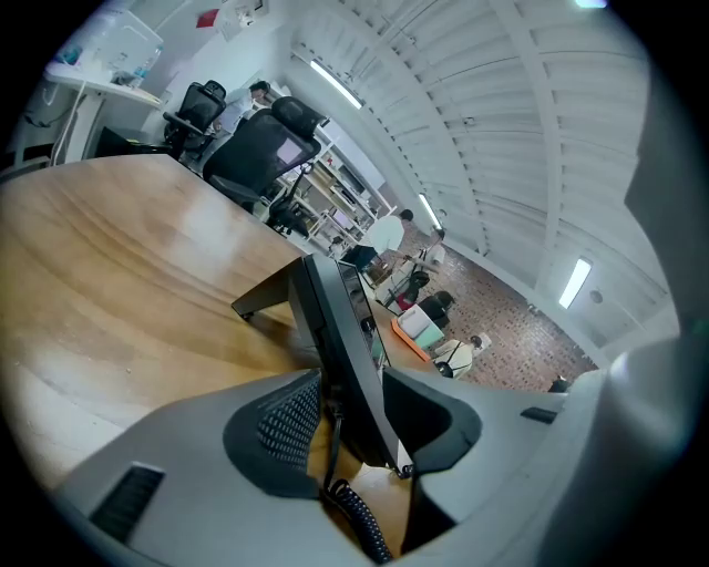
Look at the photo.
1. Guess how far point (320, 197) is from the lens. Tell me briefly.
The distance from the camera to point (320, 197) is 384.5 cm.
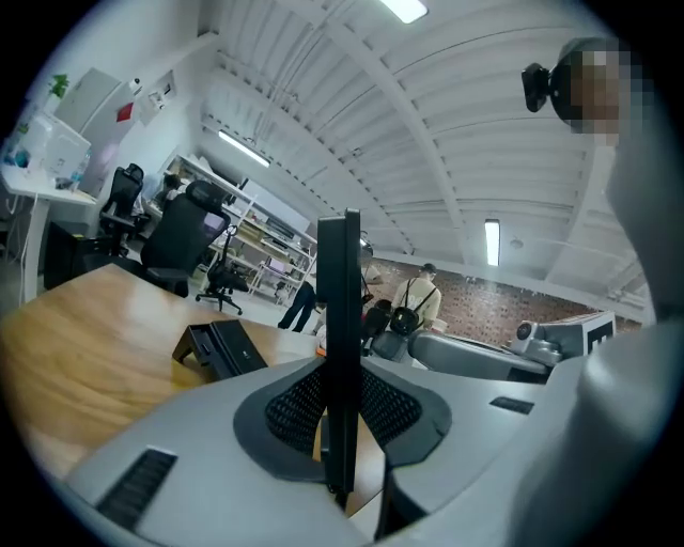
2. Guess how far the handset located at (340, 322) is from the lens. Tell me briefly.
The distance from the camera to the handset located at (340, 322) is 8.6 cm.
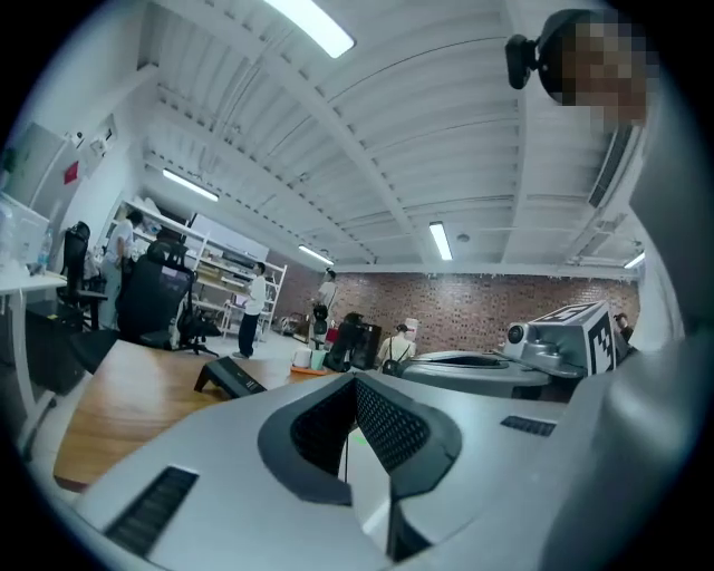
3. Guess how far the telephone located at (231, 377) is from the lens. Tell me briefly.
The distance from the camera to the telephone located at (231, 377) is 36.5 cm.
